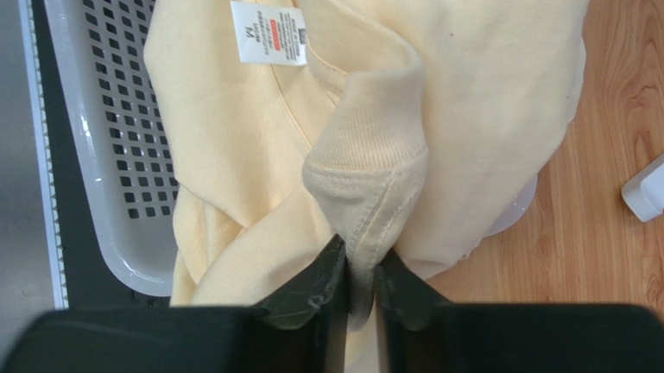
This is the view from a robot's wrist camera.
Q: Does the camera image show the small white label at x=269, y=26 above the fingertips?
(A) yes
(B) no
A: (A) yes
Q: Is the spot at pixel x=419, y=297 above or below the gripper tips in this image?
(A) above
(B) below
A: (B) below
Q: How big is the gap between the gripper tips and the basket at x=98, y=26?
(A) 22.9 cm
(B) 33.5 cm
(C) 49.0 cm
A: (A) 22.9 cm
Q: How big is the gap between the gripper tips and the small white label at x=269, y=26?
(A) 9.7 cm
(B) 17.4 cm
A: (A) 9.7 cm
